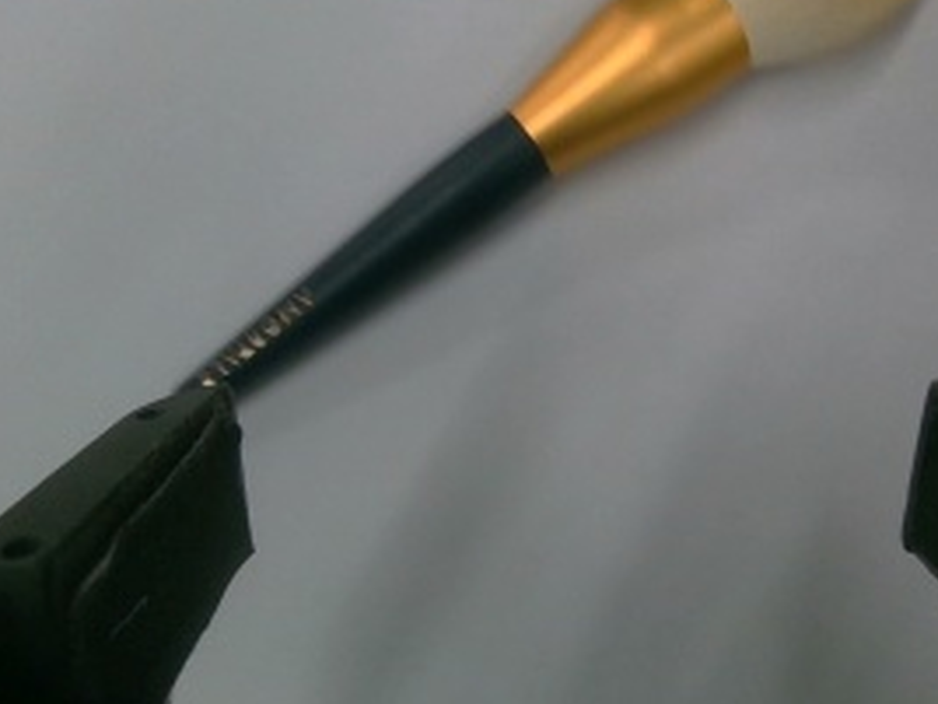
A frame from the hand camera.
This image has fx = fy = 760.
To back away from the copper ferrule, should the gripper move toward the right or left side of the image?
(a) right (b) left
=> b
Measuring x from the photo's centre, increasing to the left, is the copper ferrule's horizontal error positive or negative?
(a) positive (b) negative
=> b
